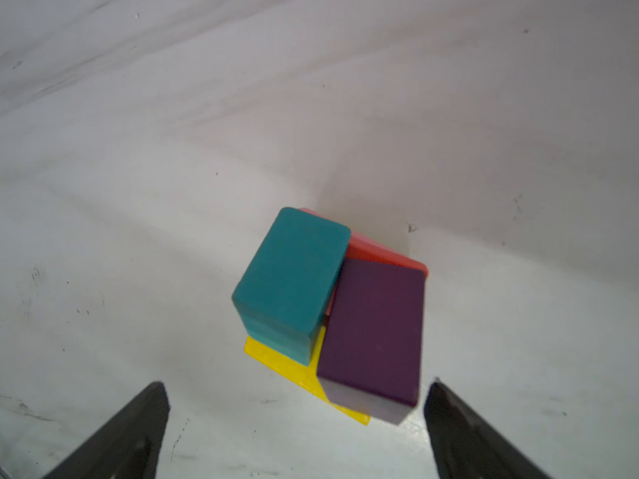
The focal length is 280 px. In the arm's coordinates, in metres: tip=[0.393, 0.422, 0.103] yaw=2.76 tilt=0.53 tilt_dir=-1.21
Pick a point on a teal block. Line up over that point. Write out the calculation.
Teal block: at (292, 283)
Going straight down, the gripper lands at: (311, 364)
Gap right in the image ≈ -0.002 m
Gap up in the image ≈ 0.035 m
Image right, in the arm's axes = (cos(yaw), sin(yaw)) = (cos(2.76), sin(2.76)) = (-0.928, 0.372)
Image up, in the arm's axes = (-sin(yaw), cos(yaw)) = (-0.372, -0.928)
Move = gap right × image right + gap up × image up = -0.002 × (-0.928, 0.372) + 0.035 × (-0.372, -0.928) = (-0.011, -0.033) m
New position = tip + move = (0.393, 0.422) + (-0.011, -0.033) = (0.382, 0.389) m
Distance to move = √((-0.011)² + (-0.033)²) = 0.035 m
Lined up already (within 0.02 m)? 0.035 ≥ 0.02, so no
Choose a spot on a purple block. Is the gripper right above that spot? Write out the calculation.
Purple block: at (374, 336)
Going straight down, the gripper lands at: (311, 364)
Gap right in the image ≈ 0.025 m
Gap up in the image ≈ 0.021 m
Image right, in the arm's axes = (cos(yaw), sin(yaw)) = (cos(2.76), sin(2.76)) = (-0.928, 0.372)
Image up, in the arm's axes = (-sin(yaw), cos(yaw)) = (-0.372, -0.928)
Move = gap right × image right + gap up × image up = 0.025 × (-0.928, 0.372) + 0.021 × (-0.372, -0.928) = (-0.031, -0.010) m
New position = tip + move = (0.393, 0.422) + (-0.031, -0.010) = (0.362, 0.412) m
Distance to move = √((-0.031)² + (-0.010)²) = 0.033 m
Lined up (within 0.02 m)? 0.033 ≥ 0.02, so no
